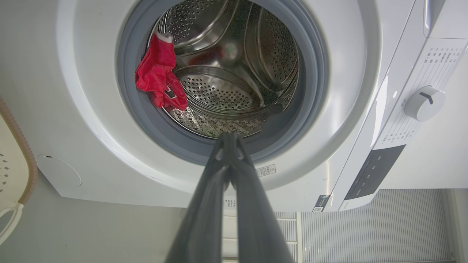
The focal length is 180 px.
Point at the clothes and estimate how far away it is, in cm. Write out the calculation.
Position in the image: (157, 73)
Edge pixels: (149, 42), (165, 107)
Span in the image = √((165 - 149)² + (107 - 42)²) = 67 px
Real span ≈ 14.4 cm
Depth = focal length × real span / span in the image = 180 × 14.4 / 67 = 38.7 cm
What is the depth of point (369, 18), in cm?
23.0
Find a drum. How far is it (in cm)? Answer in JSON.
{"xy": [226, 91], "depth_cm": 73.2}
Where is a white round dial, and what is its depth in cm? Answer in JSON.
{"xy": [423, 103], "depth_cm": 27.3}
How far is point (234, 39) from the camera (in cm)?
61.4
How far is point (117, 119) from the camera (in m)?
0.35
